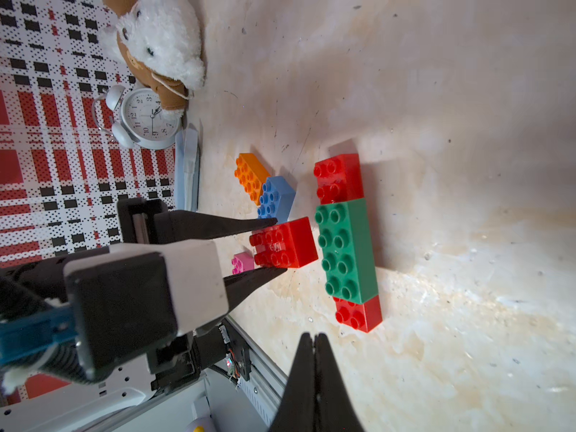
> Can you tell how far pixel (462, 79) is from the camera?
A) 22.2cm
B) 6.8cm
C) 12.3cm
C)
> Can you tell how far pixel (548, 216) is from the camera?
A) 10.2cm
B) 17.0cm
A)
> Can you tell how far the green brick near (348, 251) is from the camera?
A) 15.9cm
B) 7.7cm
A)
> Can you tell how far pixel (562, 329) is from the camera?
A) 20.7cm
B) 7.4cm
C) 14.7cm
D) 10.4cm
D)
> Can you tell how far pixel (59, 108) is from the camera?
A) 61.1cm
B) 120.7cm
A)
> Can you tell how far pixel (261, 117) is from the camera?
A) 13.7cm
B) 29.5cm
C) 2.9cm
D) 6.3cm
B)
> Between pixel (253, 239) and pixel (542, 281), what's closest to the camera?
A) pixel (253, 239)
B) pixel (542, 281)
B)
